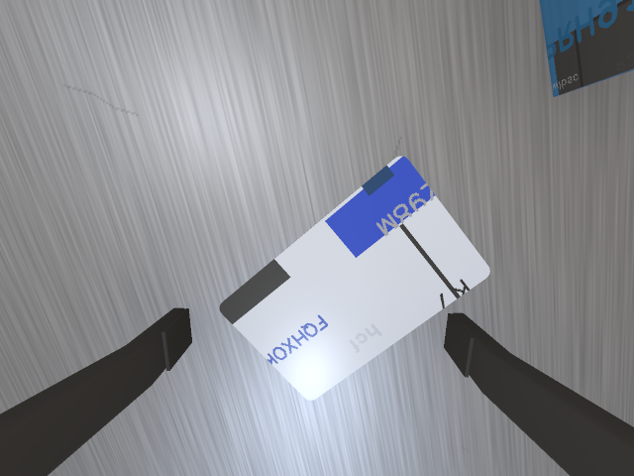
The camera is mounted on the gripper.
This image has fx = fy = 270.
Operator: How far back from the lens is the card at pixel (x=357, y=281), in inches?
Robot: 3.8in.
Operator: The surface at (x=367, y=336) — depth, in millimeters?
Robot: 102mm.
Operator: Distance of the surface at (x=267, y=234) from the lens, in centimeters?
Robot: 9.5cm.
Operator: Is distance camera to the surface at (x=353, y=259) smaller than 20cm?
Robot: Yes.
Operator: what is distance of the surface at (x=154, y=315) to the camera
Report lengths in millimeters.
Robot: 103mm.
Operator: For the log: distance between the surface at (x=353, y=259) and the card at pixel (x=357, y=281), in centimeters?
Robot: 0.8cm.
